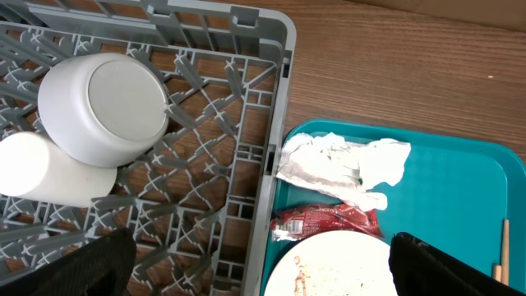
Need to align with the plate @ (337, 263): what's my horizontal and vertical correction?
Answer: 8.8 cm right; 18.9 cm down
The red wrapper, left of the hand or right of it?
Answer: right
How far back from the lens is the white cup @ (101, 91)?
Answer: about 23.7 cm
How far in front of the tool tip does the red wrapper sit along the tool axis, ignoring sideways offset?
Answer: about 17.6 cm
Say the move that gets the fingers lined up with the white cup @ (101, 91).
Answer: 14.5 cm left; 1.3 cm up
From the tips of the fingers, how far forward along the approach axis is the plate?
Answer: about 15.3 cm
